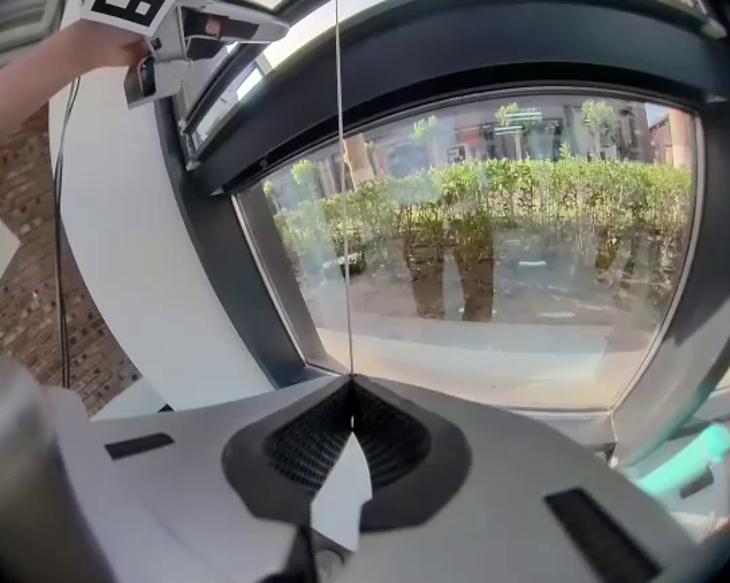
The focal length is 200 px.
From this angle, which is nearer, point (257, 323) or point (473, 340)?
point (257, 323)

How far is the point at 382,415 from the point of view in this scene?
3.25 inches

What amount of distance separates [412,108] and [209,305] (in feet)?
1.812

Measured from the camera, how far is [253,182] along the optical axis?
358 mm

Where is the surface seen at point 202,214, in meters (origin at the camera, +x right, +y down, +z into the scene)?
(-0.359, -0.166, 0.354)

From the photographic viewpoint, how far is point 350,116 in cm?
18.3

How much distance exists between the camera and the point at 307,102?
6.60 inches

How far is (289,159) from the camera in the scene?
11.43 inches

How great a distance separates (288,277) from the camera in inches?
22.28

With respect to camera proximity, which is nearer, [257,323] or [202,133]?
[202,133]

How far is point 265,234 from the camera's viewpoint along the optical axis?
492 millimetres

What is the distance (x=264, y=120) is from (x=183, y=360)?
0.525 m

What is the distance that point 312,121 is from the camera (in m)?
0.180

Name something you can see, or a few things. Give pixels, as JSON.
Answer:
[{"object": "green hedge", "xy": [516, 203]}]

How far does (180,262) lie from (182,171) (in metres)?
0.200

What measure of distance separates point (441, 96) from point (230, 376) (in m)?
0.702

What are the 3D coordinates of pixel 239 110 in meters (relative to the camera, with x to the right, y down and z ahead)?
(-0.172, -0.247, 0.189)

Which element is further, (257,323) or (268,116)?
(257,323)
